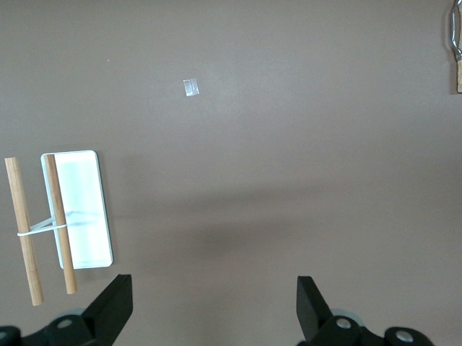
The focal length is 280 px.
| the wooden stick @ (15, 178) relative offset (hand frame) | left by 31.6 centimeters, up by 3.7 centimeters, forward by 25.4 centimeters |
